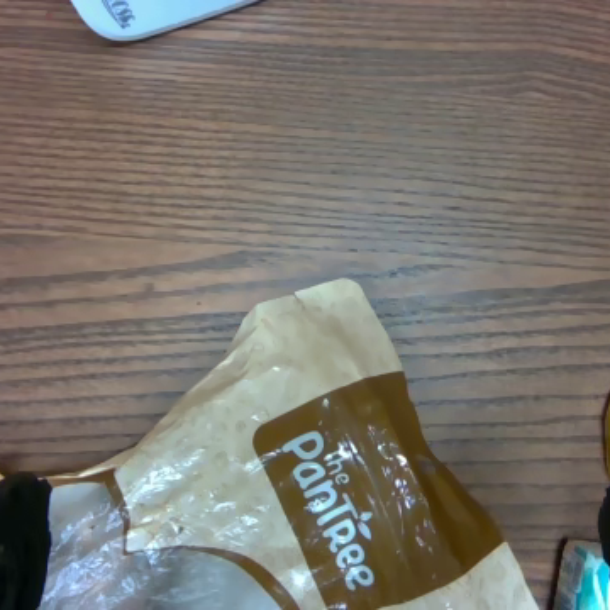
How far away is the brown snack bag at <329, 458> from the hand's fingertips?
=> roughly 8.6 cm
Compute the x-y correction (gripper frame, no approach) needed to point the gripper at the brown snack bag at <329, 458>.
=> 0.3 cm left, then 4.9 cm down
